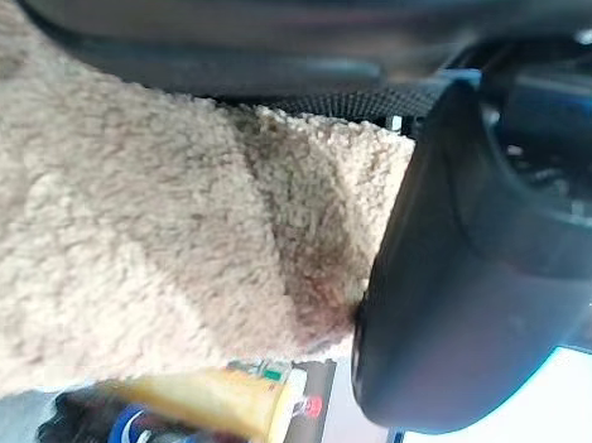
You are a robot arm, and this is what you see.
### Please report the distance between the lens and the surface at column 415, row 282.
It's roughly 61 millimeters from the lens.

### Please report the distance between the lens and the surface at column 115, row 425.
It's roughly 312 millimeters from the lens.

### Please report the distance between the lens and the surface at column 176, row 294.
It's roughly 76 millimeters from the lens.

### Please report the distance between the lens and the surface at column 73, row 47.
It's roughly 60 millimeters from the lens.

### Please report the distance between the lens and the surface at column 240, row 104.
It's roughly 77 millimeters from the lens.

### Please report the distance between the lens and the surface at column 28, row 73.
It's roughly 67 millimeters from the lens.

